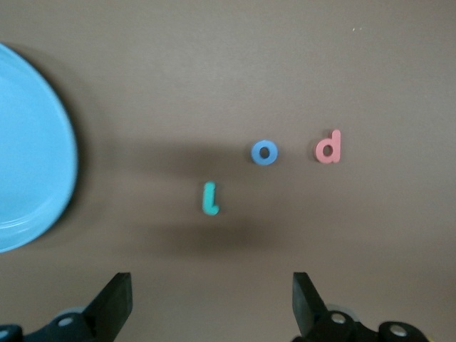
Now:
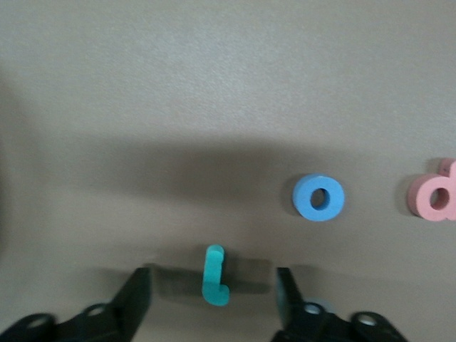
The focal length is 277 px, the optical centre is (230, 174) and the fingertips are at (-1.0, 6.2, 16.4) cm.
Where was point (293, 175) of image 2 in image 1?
[250, 141]
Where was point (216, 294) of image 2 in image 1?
[211, 208]
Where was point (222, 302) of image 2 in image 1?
[214, 212]
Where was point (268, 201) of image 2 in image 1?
[238, 157]
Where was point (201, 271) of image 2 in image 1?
[202, 197]
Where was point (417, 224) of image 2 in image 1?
[317, 165]
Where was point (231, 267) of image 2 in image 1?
[219, 193]
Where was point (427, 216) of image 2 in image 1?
[322, 160]
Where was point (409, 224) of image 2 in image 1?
[313, 165]
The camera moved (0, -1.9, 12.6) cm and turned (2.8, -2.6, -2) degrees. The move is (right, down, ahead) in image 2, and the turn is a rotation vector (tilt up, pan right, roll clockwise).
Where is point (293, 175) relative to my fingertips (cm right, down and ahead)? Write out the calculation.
In image 1: (250, 141)
Lens distortion: small
Corrected for the turn = (250, 141) rotated by (-2.8, 2.6, 2) degrees = (263, 155)
Disparity in x = 263 - 293 = -30 px
Pixels from centre = 263 - 230 = 33 px
Depth = (focal length · move right - pixels from centre · move ahead) / disparity = (277 · 0 - 33 · 12.6) / (-30) = (0 - 415.8) / (-30) = -415.8 / (-30) = 13.9 cm
Right of the camera = (x - centre x) · depth / focal length = (293 - 230) · 13.9 / 277 = 3.2 cm
Down from the camera = (y - centre y) · depth / focal length = (175 - 174) · 13.9 / 277 = 0.1 cm
Offset = (right, down, depth) - fingertips = (3.2, 0.1, 13.9) - (-1.0, 6.2, 16.4) = (4.2, -6.1, -2.5) cm
If I closed now, would that point be between the fingertips? no
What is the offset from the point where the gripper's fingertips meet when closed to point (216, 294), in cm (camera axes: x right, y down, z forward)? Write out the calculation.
In image 1: (211, 208)
Lens distortion: small
Corrected for the turn = (211, 208) rotated by (-2.8, 2.6, 2) degrees = (222, 221)
Disparity in y = 221 - 294 = -73 px
Pixels from centre = 221 - 174 = 47 px
Depth = (focal length · move down - pixels from centre · move ahead) / disparity = (277 · (-1.9) - 47 · 12.6) / (-73) = (-526.3 - 592.2) / (-73) = -1118.5 / (-73) = 15.3 cm
Right of the camera = (x - centre x) · depth / focal length = (216 - 230) · 15.3 / 277 = -0.8 cm
Down from the camera = (y - centre y) · depth / focal length = (294 - 174) · 15.3 / 277 = 6.6 cm
Offset = (right, down, depth) - fingertips = (-0.8, 6.6, 15.3) - (-1.0, 6.2, 16.4) = (0.2, 0.4, -1.1) cm
If I closed now, would that point be between the fingertips? yes
